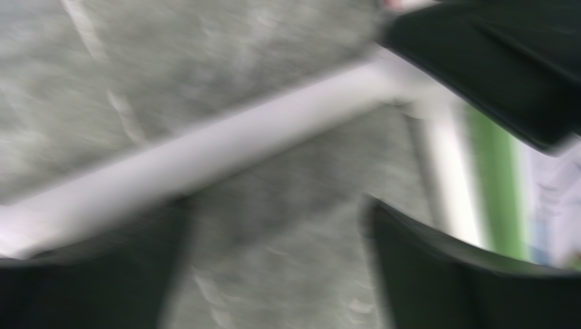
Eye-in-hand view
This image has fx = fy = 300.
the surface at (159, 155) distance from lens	0.121 meters
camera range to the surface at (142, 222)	0.103 meters
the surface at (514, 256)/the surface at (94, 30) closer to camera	the surface at (94, 30)
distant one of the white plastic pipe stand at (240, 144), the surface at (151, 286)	the white plastic pipe stand at (240, 144)
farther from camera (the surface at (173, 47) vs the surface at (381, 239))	the surface at (173, 47)
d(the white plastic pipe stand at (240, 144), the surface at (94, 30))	0.082 meters
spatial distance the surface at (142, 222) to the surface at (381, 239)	0.092 meters
